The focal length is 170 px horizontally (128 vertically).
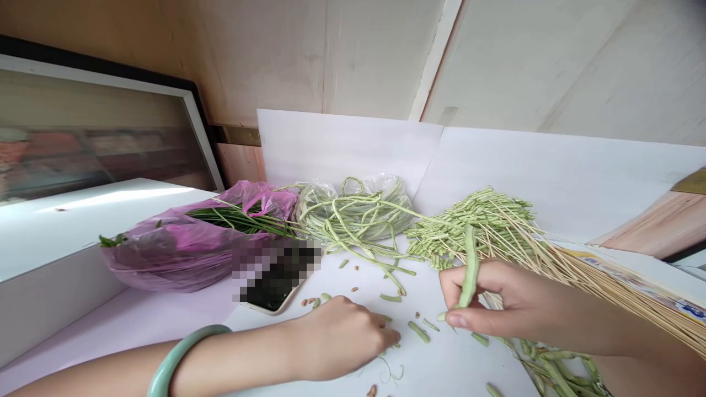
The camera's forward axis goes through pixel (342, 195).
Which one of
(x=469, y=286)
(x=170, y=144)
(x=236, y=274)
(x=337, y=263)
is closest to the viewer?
(x=469, y=286)

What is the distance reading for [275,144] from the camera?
53.5 cm

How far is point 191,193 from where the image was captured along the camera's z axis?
363 mm

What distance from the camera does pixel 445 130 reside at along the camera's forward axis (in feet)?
1.42

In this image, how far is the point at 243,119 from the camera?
1.773ft

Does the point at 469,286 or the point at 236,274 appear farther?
the point at 236,274

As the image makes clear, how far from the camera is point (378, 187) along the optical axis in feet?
1.67

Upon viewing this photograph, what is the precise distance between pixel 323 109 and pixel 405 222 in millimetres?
469

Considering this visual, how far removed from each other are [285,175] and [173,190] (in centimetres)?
28.9

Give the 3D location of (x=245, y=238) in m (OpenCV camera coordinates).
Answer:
(-0.164, 0.097, 0.290)

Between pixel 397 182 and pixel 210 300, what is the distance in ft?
1.68

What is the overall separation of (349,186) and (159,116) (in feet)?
1.86

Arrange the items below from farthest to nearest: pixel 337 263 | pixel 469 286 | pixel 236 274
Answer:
1. pixel 337 263
2. pixel 236 274
3. pixel 469 286

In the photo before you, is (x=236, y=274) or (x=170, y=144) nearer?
(x=236, y=274)

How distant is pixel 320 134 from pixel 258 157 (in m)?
0.26

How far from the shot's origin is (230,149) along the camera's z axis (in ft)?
1.96

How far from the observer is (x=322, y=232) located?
0.39 meters

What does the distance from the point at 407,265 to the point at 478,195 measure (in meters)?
0.27

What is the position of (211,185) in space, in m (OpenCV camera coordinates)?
(-0.483, -0.049, 0.630)

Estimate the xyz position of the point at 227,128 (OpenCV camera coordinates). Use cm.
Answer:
(-40.7, -31.9, 60.6)

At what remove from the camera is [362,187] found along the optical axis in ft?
1.79

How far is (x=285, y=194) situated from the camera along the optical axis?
37.4 cm

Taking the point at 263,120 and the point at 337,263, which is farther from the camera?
the point at 263,120
